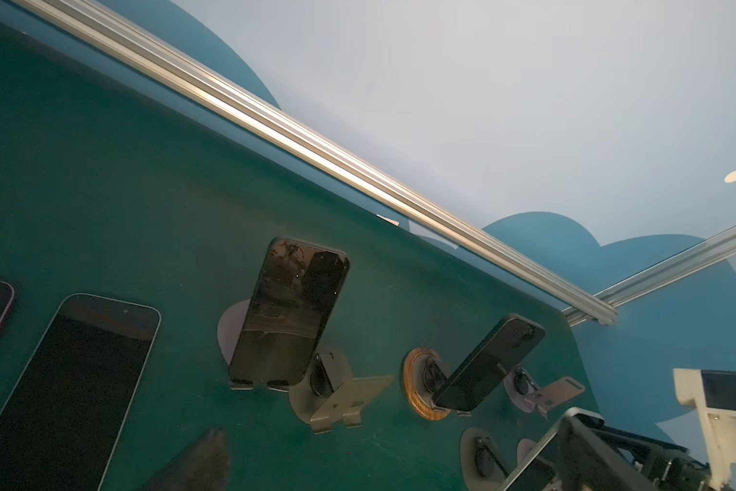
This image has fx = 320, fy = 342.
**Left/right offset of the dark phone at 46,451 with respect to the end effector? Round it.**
0.24 metres to the left, more or less.

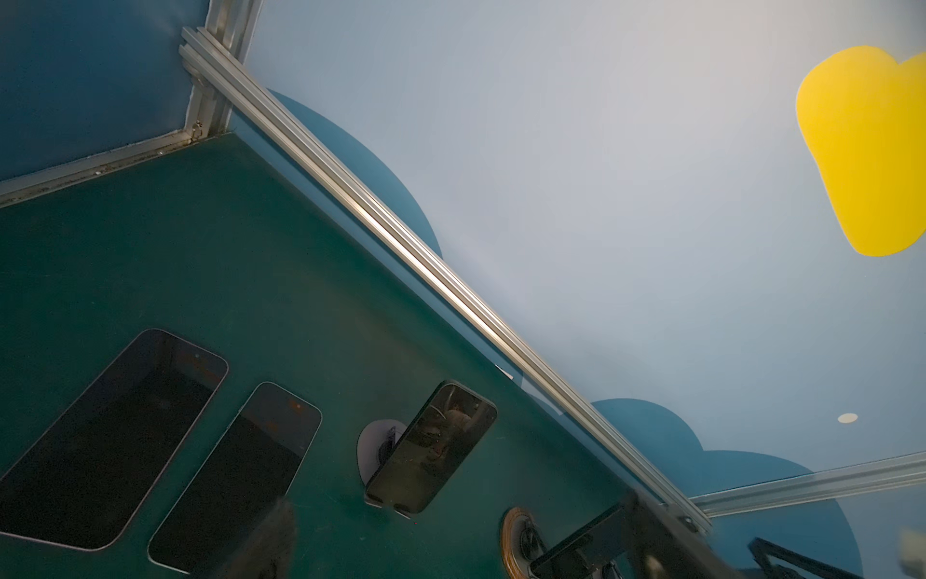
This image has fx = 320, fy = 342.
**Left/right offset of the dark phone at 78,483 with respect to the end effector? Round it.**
0.25 metres to the left, more or less.

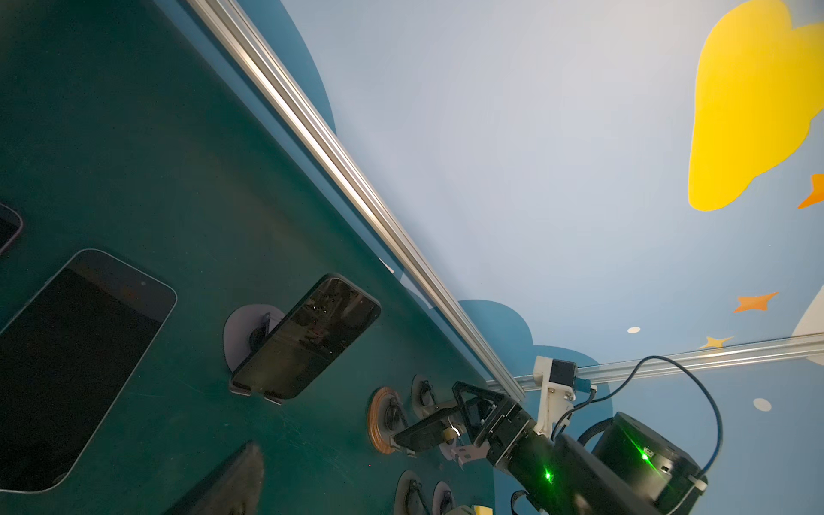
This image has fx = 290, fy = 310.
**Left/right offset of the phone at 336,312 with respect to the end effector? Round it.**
0.06 metres to the left, more or less.

